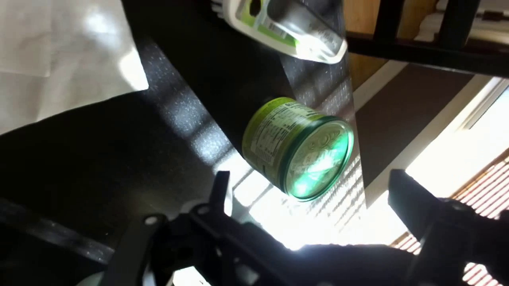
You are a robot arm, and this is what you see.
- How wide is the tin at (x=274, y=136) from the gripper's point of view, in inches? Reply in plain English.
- The estimated width of the tin at (x=274, y=136) is 4.1 in.
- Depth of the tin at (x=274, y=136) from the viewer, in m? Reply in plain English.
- The estimated depth of the tin at (x=274, y=136) from the camera is 0.258 m.
